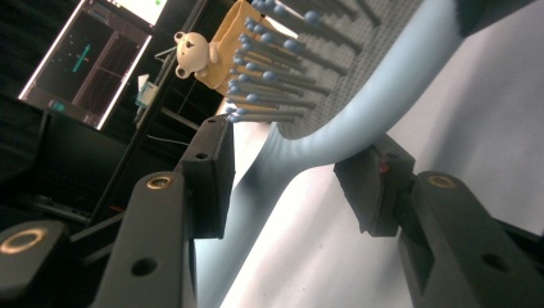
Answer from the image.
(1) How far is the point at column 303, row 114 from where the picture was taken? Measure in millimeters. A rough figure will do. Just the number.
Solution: 86
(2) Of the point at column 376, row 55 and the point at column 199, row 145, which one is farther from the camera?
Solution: point at column 199, row 145
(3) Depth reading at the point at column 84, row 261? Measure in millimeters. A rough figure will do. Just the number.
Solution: 63
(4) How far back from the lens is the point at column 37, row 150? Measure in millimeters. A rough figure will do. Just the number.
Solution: 1511
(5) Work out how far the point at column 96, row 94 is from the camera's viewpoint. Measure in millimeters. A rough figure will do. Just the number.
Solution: 1402
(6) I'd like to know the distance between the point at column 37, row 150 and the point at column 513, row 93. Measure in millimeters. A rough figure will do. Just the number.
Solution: 1968
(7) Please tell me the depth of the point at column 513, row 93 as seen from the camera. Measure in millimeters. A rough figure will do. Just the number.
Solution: 103
